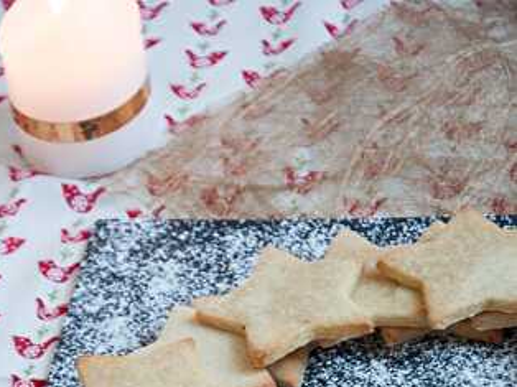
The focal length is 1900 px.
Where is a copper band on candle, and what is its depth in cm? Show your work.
Position in the image: (84, 125)
Opposite edges: (23, 130), (147, 101)
Apparent span = √((147 − 23)² + (130 − 101)²) = 127 px
Physical span ≈ 5.6 cm
Distance = focal length × physical span ÷ apparent span = 1900 × 5.6 ÷ 127 = 83.8 cm
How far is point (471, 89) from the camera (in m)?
0.843
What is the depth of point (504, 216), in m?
0.787
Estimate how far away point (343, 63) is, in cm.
86.7
